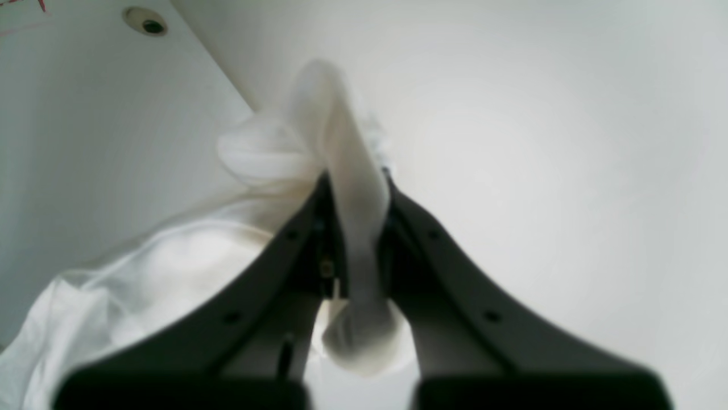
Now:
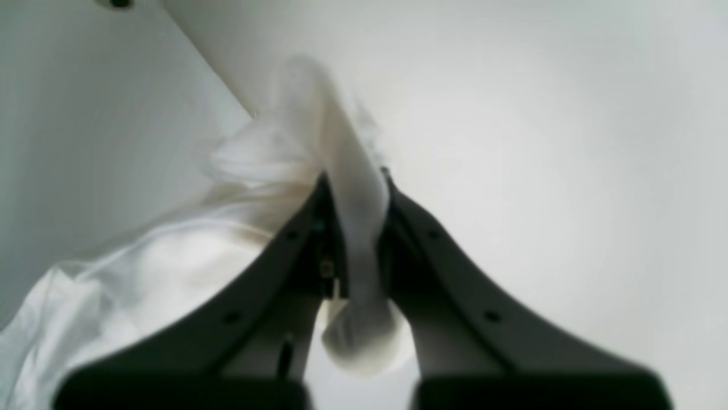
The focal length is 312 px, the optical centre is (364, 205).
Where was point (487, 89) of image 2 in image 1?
[514, 126]
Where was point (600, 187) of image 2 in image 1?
[626, 228]
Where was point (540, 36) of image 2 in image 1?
[570, 80]
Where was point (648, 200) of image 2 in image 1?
[673, 243]
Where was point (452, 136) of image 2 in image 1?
[477, 169]
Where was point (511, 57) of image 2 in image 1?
[540, 98]
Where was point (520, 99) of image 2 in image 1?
[548, 138]
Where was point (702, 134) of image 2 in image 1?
out of view
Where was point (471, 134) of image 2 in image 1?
[497, 168]
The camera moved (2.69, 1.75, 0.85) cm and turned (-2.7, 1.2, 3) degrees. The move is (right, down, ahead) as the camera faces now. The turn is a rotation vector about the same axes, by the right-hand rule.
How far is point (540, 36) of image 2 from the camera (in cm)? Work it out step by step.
In image 1: (570, 80)
Lens distortion: small
Corrected for the turn = (570, 80) rotated by (2.7, -1.2, -3) degrees = (558, 54)
Shift in x = 558 - 540 = 18 px
Pixels from centre = 558 - 364 = 194 px
Depth = (focal length * move right - pixels from centre * move ahead) / shift = (312 * 2.69 - 194 * 0.85) / 18 = (839.28 - 164.9) / 18 = 674.38 / 18 = 37.5 cm
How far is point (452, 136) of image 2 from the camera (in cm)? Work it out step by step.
In image 1: (477, 169)
Lens distortion: small
Corrected for the turn = (477, 169) rotated by (2.7, -1.2, -3) degrees = (468, 149)
Shift in x = 468 - 452 = 16 px
Pixels from centre = 468 - 364 = 104 px
Depth = (focal length * move right - pixels from centre * move ahead) / shift = (312 * 2.69 - 104 * 0.85) / 16 = (839.28 - 88.4) / 16 = 750.88 / 16 = 46.9 cm
